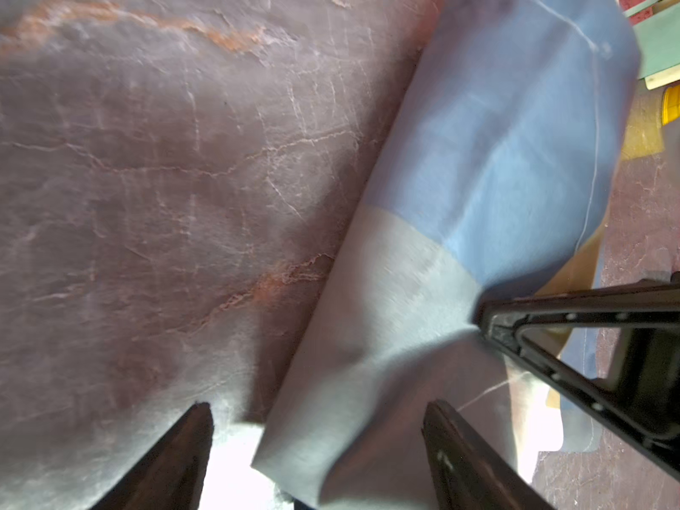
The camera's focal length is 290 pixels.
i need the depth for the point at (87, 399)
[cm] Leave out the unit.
9.1
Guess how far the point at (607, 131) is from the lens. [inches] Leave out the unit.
6.5
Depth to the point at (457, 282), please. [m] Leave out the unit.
0.142
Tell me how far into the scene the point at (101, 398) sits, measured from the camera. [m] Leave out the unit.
0.093
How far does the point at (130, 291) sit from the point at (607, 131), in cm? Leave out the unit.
24.3
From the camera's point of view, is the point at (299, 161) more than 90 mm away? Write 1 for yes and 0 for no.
1
